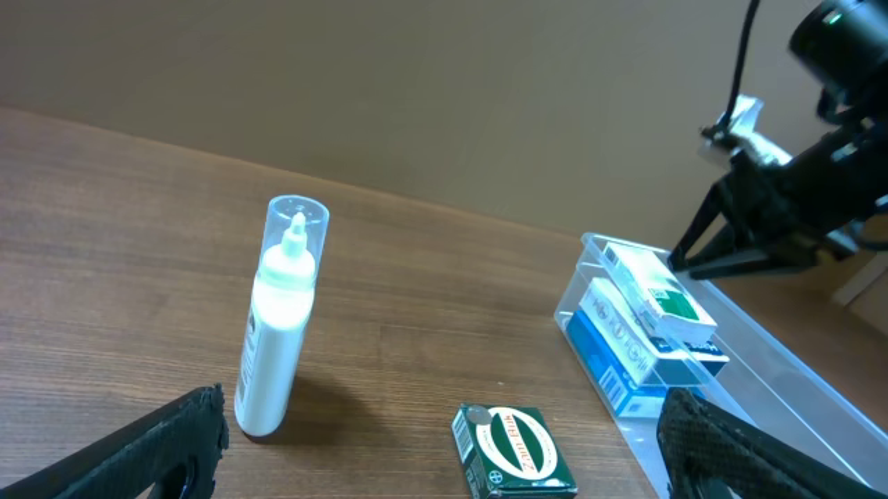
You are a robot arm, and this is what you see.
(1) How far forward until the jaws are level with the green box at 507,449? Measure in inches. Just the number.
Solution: 5.0
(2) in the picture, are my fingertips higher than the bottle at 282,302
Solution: no
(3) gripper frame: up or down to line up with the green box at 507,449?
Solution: down
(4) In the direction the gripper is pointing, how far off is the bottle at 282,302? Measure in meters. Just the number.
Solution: 0.114
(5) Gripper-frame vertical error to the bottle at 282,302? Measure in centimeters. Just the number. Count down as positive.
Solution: 4.7
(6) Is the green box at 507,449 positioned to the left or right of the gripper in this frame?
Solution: right
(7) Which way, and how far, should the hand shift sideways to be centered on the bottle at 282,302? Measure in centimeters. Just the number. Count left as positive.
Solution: 7.9
